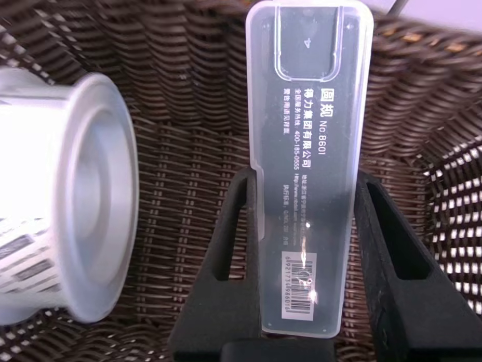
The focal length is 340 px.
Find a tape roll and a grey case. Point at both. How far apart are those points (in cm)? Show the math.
Tape roll: pixel (33, 208), depth ≈ 10.5 cm
Grey case: pixel (308, 156), depth ≈ 13.2 cm
Offset across the image ≈ 9.1 cm
Depth offset = 13.2 − 10.5 = 2.7 cm
Total distance = √(offset across the image² + depth offset²) = √(9.1² + 2.7²) = 9.5 cm
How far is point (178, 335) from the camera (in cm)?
7.7
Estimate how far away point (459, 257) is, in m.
0.208
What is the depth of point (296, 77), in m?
0.122
